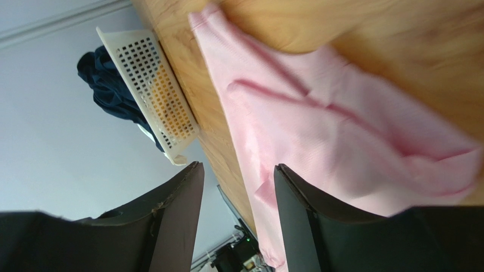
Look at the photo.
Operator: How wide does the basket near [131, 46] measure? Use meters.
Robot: Best guess: 0.104 m.
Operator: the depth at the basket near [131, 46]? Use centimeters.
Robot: Approximately 51.1 cm.
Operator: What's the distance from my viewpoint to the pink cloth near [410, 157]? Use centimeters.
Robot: Estimated at 10.3 cm.
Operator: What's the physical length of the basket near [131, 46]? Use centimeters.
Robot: About 29.1 cm, I think.
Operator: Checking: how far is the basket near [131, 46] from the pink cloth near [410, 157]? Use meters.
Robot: Approximately 0.543 m.
